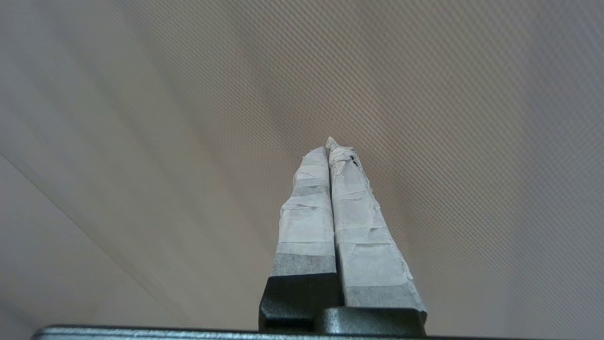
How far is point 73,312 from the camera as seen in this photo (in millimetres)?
655
